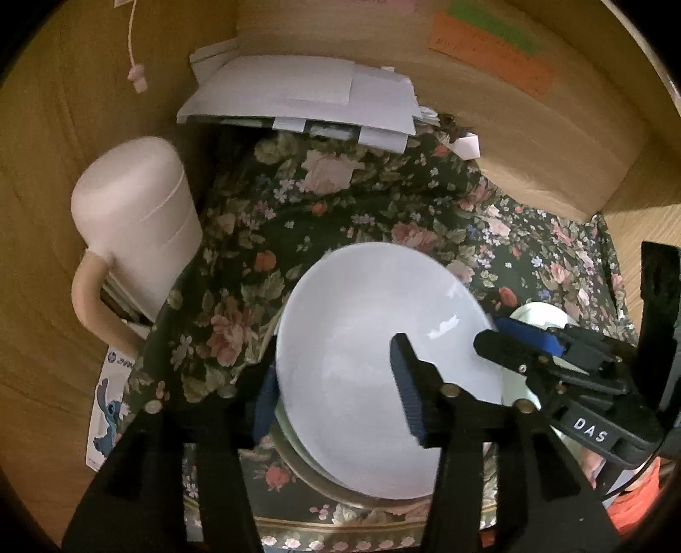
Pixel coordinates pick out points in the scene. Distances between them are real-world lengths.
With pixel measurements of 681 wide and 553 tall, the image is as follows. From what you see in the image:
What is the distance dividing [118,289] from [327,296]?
15.6 cm

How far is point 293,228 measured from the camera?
0.268 meters

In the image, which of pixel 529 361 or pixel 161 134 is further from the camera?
pixel 161 134

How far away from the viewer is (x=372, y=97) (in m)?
0.194

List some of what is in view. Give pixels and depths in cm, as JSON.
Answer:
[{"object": "pink lidded jug", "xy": [136, 221], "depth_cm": 10.4}]

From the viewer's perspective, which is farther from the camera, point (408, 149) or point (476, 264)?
point (476, 264)

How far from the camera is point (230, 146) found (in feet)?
0.758

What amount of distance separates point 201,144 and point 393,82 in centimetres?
21.3

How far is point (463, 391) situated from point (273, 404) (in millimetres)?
70

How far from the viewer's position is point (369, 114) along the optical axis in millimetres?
181

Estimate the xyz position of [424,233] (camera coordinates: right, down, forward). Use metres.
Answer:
(0.100, -0.048, 0.296)

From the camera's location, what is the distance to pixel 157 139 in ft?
0.379

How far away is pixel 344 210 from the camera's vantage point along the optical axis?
293 mm

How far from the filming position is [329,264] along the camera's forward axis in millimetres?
139

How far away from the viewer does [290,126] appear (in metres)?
0.185

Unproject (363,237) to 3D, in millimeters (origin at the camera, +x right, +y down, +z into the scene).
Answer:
(24, -39, 273)

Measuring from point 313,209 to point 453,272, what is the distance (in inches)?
6.69
